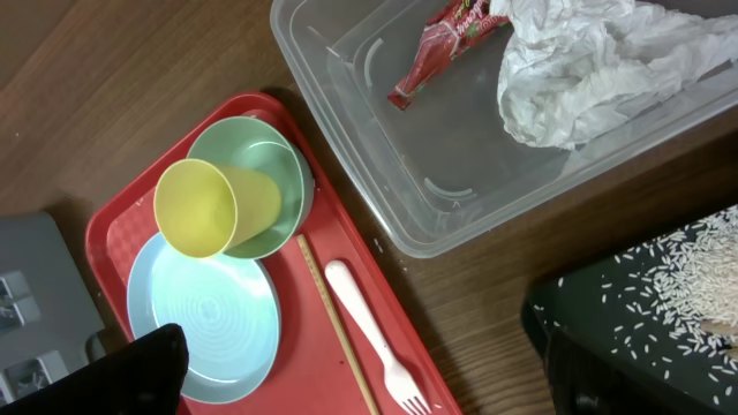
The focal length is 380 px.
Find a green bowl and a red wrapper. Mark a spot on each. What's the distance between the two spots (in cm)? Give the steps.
Green bowl: pixel (283, 161), depth ≈ 34.3 cm
Red wrapper: pixel (444, 42), depth ≈ 28.0 cm
Gap in the image plane ≈ 15.8 cm
Depth gap = 34.3 - 28.0 = 6.3 cm
Distance = sqrt(gap in the image plane^2 + depth gap^2) = sqrt(15.8^2 + 6.3^2) = 17.0 cm
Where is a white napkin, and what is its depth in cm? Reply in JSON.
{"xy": [588, 63], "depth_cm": 25.1}
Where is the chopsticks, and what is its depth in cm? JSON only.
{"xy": [334, 317], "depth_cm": 34.2}
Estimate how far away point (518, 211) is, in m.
0.199
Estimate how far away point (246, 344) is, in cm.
37.7
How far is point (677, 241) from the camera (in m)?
0.258
